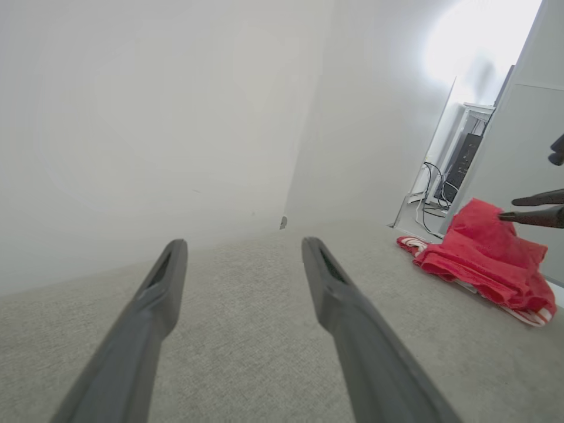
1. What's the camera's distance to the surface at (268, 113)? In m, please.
0.542 m
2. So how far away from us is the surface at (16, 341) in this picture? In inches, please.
7.4 in
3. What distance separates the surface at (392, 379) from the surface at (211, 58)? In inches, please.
17.8 in
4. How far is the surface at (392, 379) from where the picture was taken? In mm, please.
59 mm
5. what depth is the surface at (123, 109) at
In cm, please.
34.3 cm
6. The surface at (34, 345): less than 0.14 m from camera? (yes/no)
No
